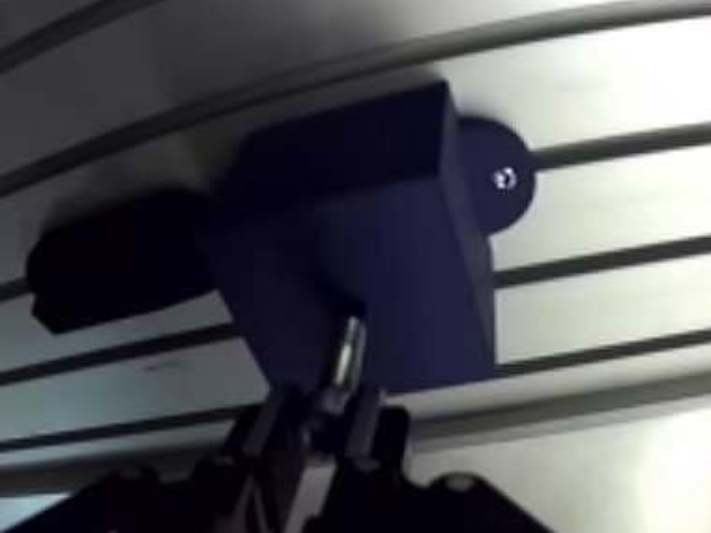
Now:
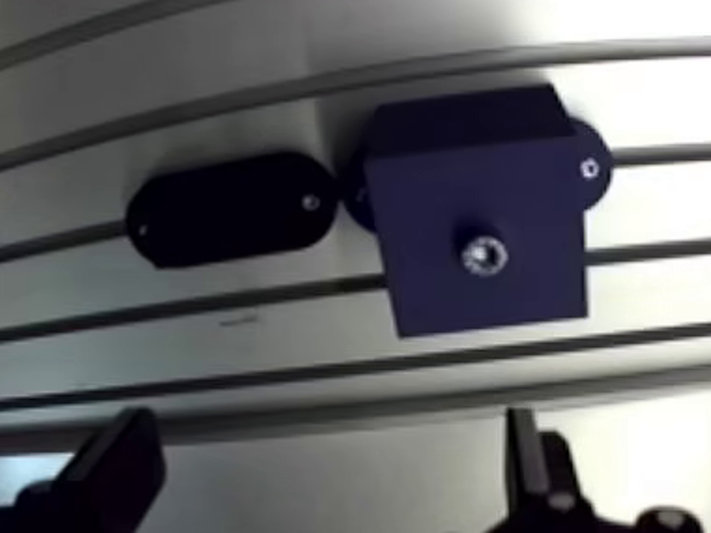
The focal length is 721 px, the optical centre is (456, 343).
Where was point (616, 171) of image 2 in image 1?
[541, 175]
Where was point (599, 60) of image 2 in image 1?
[515, 42]
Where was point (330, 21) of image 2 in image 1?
[182, 44]
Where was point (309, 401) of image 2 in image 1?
hidden
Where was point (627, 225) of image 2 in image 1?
[565, 235]
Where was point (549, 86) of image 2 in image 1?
[443, 86]
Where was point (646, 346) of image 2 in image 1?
[616, 362]
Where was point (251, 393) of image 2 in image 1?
[195, 431]
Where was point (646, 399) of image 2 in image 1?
[620, 419]
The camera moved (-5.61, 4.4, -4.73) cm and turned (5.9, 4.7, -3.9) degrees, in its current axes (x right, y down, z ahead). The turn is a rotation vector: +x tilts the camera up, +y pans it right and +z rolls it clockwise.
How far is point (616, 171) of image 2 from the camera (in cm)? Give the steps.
Match in image 1: (541, 175)
Lens distortion: small
With the camera's turn undone = (541, 175) rotated by (-5.9, -4.7, 3.9) degrees = (489, 257)
Shift in x = 489 - 616 = -127 px
Pixels from centre = 489 - 456 = 33 px
Depth = (focal length * move right - pixels from centre * move ahead) / shift = (721 * (-5.61) - 33 * (-4.73)) / (-127) = (-4044.81 - (-156.09)) / (-127) = -3888.72 / (-127) = 30.6 cm
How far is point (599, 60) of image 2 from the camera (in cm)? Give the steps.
Match in image 1: (515, 42)
Lens distortion: too large to triangulate
Depth ~ 28.7 cm
